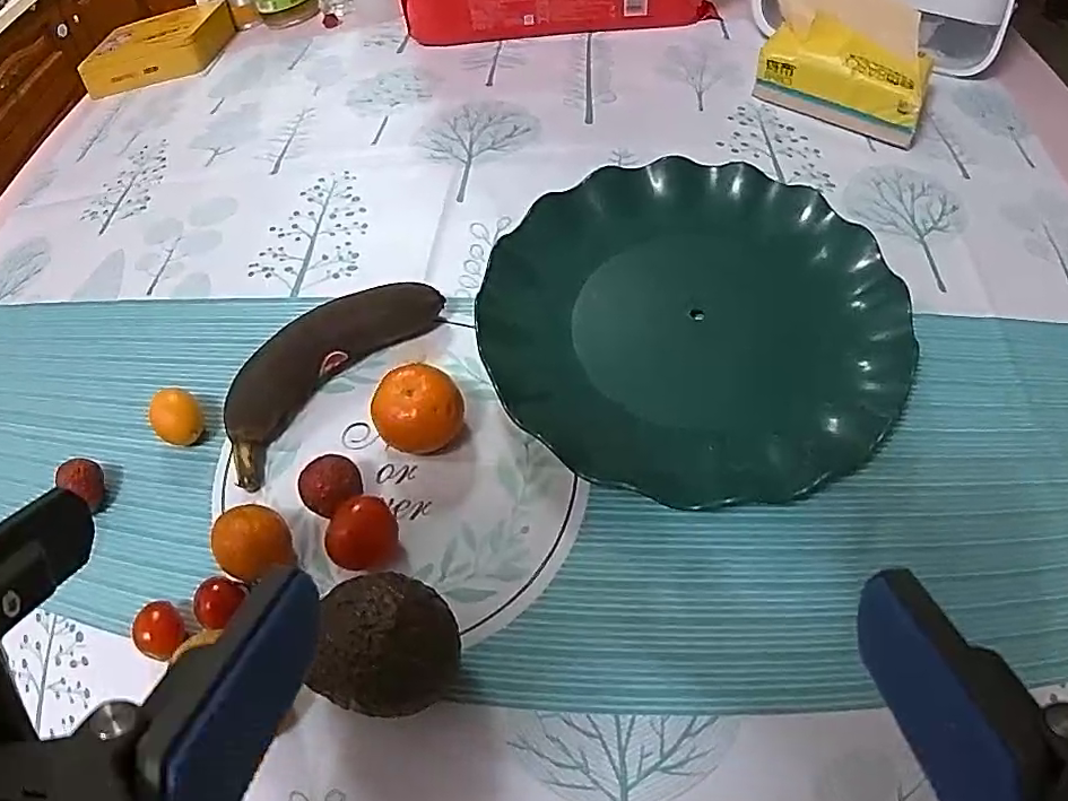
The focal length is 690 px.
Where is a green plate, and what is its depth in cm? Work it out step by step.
Location: (825, 266)
Edges: (487, 267), (909, 397)
Span in pixels = √((909 - 487)² + (397 - 267)²) = 442 px
Physical span ≈ 24.1 cm
Depth = focal length · physical span / span in pixels = 690 · 24.1 / 442 = 37.6 cm
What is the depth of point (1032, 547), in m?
0.30
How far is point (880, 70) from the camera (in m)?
0.46
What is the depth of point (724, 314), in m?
0.39
